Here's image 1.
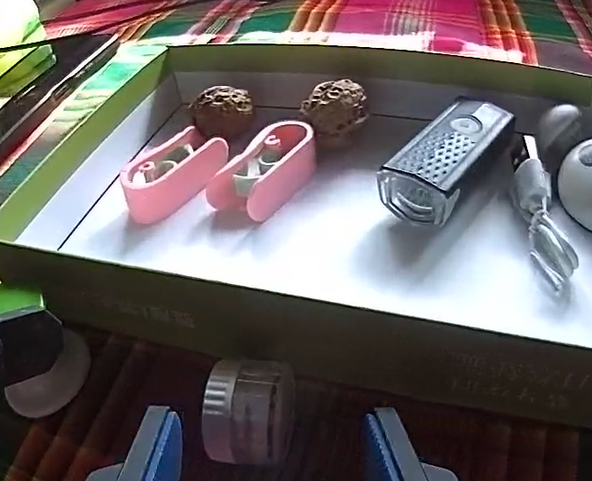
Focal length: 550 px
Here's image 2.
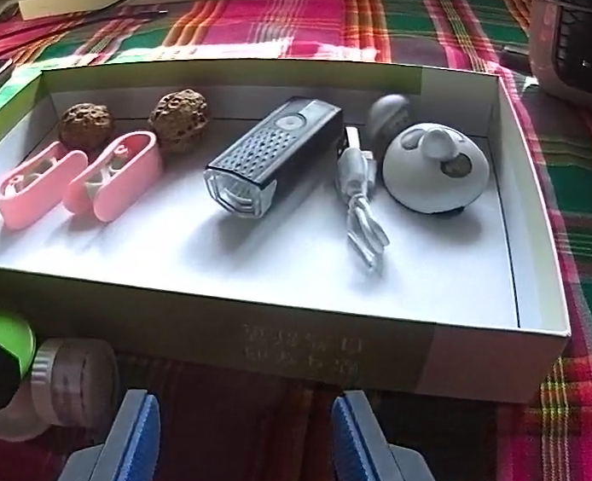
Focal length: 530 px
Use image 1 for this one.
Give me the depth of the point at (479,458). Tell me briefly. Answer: About 5 inches from the camera.
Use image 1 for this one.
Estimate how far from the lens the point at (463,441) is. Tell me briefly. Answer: Somewhere near 5 inches.
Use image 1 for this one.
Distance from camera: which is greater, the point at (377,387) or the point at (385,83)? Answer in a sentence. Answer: The point at (385,83) lies farther out.
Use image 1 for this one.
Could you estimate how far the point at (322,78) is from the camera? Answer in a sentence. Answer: I'd estimate 10 inches.
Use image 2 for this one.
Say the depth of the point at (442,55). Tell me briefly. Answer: About 12 inches from the camera.
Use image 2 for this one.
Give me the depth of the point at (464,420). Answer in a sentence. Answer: It's roughly 6 inches from the lens.
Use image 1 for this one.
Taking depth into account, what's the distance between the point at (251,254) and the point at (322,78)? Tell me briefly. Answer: Just about 4 inches.
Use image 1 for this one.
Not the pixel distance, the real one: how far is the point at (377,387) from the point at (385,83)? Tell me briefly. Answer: Roughly 6 inches.
